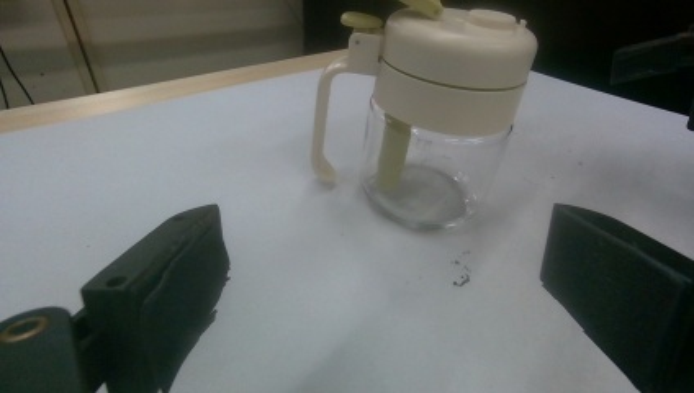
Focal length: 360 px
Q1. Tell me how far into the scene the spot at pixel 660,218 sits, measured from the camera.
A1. 254 mm

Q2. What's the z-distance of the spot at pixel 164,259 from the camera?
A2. 67 mm

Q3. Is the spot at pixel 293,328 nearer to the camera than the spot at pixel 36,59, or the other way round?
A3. The spot at pixel 293,328

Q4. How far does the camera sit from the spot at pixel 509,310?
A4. 180 mm

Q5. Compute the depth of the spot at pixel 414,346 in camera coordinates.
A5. 160 mm

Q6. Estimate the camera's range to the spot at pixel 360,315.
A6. 170 mm

